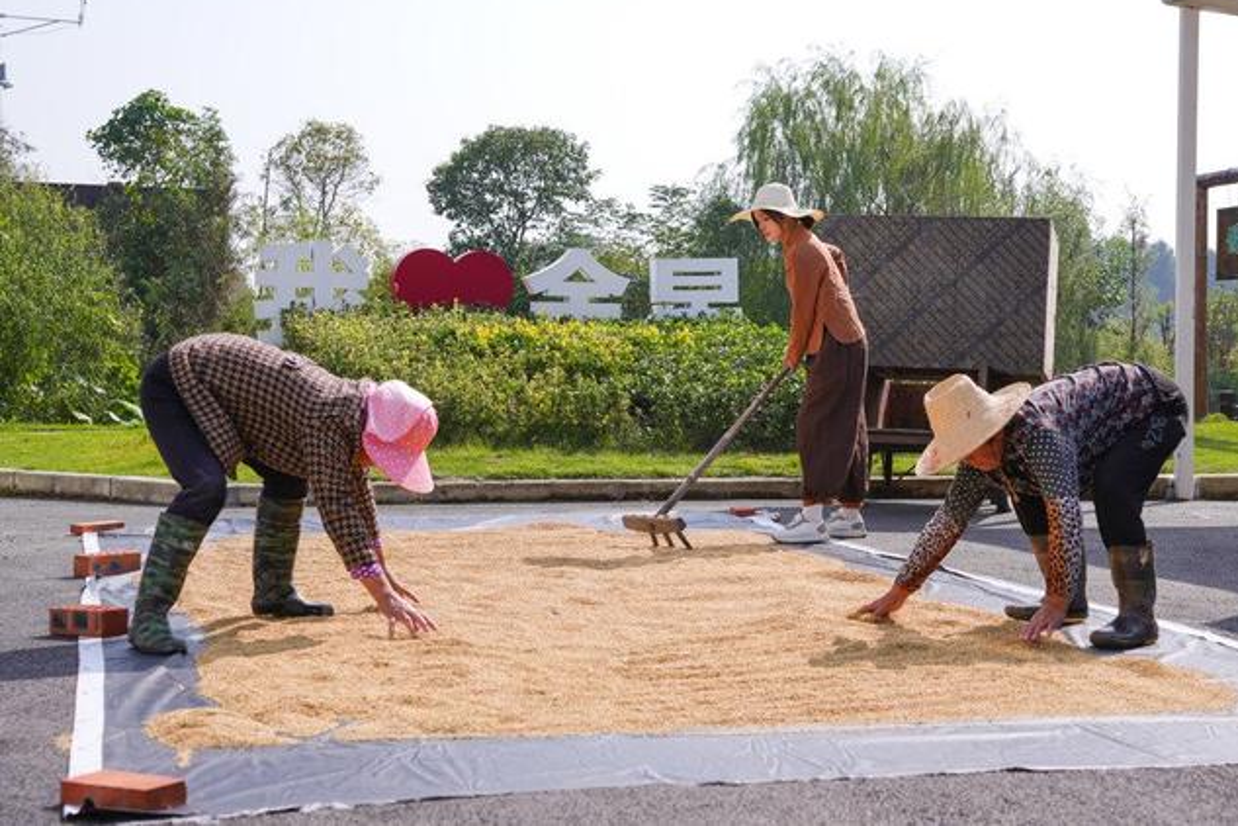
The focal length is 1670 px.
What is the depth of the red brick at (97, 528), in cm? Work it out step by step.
Endpoints: (69, 531), (125, 523)
Actual size ~ 29.8 cm
Size in pixels = sqrt((125 - 69)**2 + (531 - 523)**2) = 57 px
Distance = focal length * actual size / size in pixels = 1670 * 29.8 / 57 = 873.1 cm
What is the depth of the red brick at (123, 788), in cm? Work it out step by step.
Endpoints: (60, 786), (187, 795)
Actual size ~ 26.4 cm
Size in pixels = sqrt((187 - 60)**2 + (795 - 786)**2) = 127 px
Distance = focal length * actual size / size in pixels = 1670 * 26.4 / 127 = 347.1 cm
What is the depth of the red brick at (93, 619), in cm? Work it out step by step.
Endpoints: (48, 621), (129, 620)
Actual size ~ 27.8 cm
Size in pixels = sqrt((129 - 48)**2 + (621 - 620)**2) = 81 px
Distance = focal length * actual size / size in pixels = 1670 * 27.8 / 81 = 573.2 cm
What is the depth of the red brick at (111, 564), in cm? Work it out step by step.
Endpoints: (72, 567), (142, 559)
Actual size ~ 31.1 cm
Size in pixels = sqrt((142 - 72)**2 + (567 - 559)**2) = 70 px
Distance = focal length * actual size / size in pixels = 1670 * 31.1 / 70 = 742.0 cm
